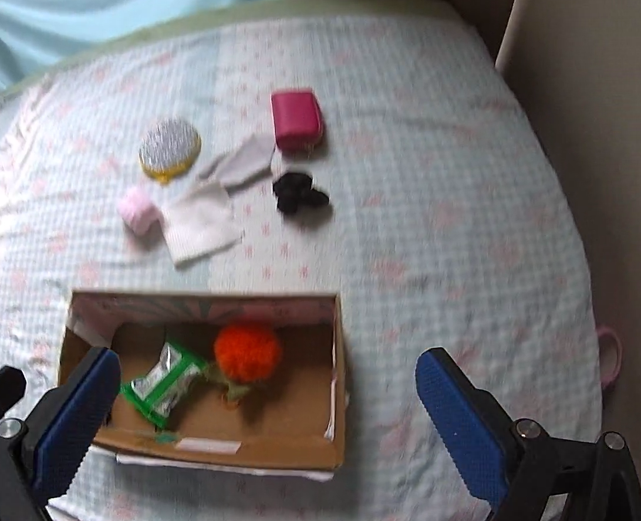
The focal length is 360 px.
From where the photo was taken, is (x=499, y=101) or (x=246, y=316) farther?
(x=499, y=101)

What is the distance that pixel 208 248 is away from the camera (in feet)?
1.516

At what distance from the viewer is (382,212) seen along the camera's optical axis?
466mm

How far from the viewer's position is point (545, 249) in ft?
1.421

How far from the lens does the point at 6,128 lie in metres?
0.593

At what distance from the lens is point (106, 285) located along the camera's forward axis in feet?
1.481

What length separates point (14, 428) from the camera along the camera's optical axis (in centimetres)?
5.8

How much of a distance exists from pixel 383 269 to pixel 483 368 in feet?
0.575

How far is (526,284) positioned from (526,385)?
5.07 inches

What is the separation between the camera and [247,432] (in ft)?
1.228

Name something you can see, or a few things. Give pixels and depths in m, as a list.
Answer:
- bed (440,213): 0.460 m

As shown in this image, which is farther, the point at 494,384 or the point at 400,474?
the point at 494,384

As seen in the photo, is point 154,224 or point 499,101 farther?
point 499,101

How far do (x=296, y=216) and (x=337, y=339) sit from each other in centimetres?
20.3

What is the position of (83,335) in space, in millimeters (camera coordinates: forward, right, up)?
(356, -277, -93)

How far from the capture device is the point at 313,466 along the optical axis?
276mm

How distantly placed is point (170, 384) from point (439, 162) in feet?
1.489

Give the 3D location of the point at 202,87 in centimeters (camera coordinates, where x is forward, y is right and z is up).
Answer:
(56.6, -20.1, 31.0)
